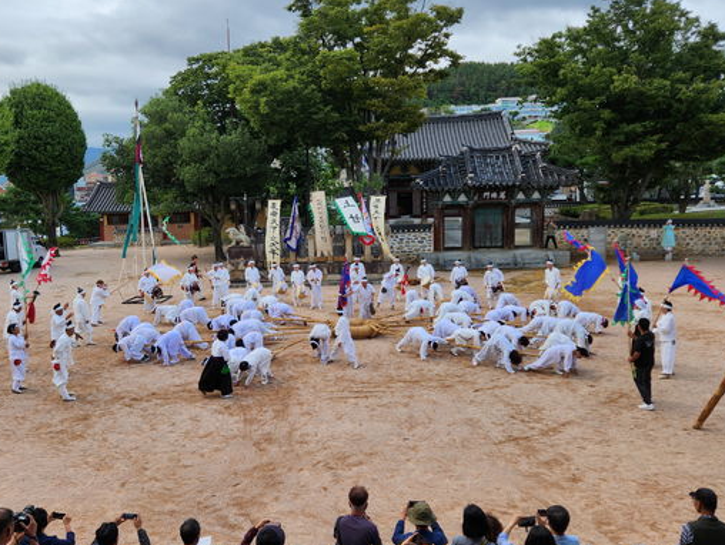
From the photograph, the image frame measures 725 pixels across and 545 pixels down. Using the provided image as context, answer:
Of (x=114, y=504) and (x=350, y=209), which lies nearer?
(x=114, y=504)

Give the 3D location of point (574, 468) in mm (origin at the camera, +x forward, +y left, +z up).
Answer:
(8322, -2791, -2594)

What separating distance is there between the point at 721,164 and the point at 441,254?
20.4m

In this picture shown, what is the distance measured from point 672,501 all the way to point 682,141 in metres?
24.3

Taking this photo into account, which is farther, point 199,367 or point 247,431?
point 199,367

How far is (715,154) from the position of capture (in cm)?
2819

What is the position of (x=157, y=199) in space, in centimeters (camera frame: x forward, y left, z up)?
(3463, 1161, 416)

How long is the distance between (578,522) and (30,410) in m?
9.18

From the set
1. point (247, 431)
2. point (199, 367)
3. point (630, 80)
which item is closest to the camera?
point (247, 431)

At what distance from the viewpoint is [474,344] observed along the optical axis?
1392 centimetres

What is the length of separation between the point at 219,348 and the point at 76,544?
5.47m

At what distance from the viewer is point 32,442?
9318 millimetres

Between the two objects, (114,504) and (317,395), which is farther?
(317,395)

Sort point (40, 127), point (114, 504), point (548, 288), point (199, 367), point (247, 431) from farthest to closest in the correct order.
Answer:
point (40, 127)
point (548, 288)
point (199, 367)
point (247, 431)
point (114, 504)

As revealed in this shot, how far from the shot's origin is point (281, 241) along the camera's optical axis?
25145mm

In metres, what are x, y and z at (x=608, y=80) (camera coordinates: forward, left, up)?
(27.46, -10.61, 8.29)

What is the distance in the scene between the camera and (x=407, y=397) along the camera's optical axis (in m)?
11.3

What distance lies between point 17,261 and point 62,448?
972 inches

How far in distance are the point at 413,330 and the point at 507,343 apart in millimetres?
2190

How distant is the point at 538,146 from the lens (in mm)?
41491

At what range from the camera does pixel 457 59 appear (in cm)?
2861

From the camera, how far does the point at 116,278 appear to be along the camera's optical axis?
26.5 m

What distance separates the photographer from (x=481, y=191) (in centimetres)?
2775
